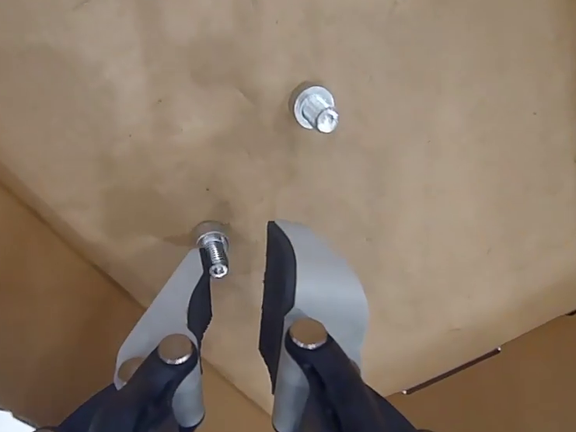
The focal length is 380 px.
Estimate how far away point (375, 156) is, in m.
0.139
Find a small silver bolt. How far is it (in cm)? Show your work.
Position in the image: (315, 111)
Edges: (307, 86), (322, 133)
Apparent size = √((322 - 307)² + (133 - 86)²) = 49 px
Physical size ≈ 1.6 cm
Depth = focal length × physical size / apparent size = 380 × 1.6 / 49 = 12.4 cm
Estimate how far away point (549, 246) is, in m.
0.175
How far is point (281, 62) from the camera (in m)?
0.116
